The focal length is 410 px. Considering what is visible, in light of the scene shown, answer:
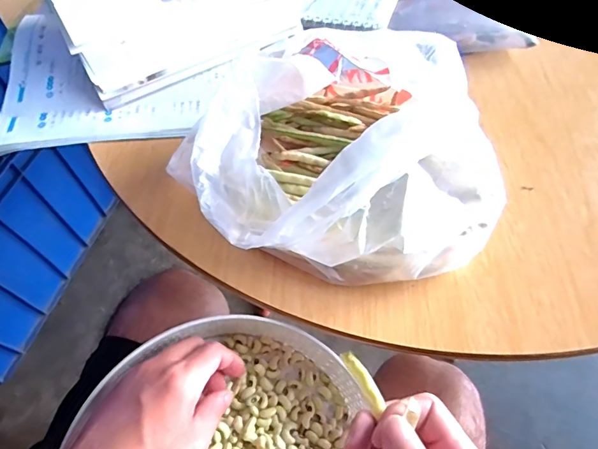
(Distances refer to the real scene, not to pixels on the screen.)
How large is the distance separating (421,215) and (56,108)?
421 millimetres

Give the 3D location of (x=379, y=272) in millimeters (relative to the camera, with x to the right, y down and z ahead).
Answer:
(63, 38, 329)

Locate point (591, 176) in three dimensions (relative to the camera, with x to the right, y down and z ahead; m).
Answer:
(0.299, -0.048, 0.424)

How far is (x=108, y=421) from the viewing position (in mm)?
267

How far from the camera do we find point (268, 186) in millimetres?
328

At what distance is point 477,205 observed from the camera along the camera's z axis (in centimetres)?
34.4

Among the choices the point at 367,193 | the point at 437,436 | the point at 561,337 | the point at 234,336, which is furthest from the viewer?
the point at 234,336

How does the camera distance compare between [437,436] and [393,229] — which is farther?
[393,229]

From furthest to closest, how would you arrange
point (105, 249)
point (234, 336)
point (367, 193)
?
point (105, 249)
point (234, 336)
point (367, 193)

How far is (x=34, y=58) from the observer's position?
1.647ft

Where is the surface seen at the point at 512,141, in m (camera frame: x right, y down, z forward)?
(0.233, -0.091, 0.453)

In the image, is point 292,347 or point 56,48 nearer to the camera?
point 292,347

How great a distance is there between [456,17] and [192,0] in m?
0.341

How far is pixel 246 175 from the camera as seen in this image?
334 mm

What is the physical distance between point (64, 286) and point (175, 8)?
684 mm

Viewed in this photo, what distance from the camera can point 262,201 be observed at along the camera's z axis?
13.11 inches

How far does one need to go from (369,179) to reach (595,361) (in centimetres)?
78.6

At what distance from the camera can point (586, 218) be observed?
0.395 metres

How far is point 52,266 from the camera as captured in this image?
87.7 centimetres

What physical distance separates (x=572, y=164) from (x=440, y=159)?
208 mm

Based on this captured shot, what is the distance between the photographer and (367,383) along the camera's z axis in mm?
273

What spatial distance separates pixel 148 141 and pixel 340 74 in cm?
22.5

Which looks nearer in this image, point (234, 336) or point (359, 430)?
point (359, 430)
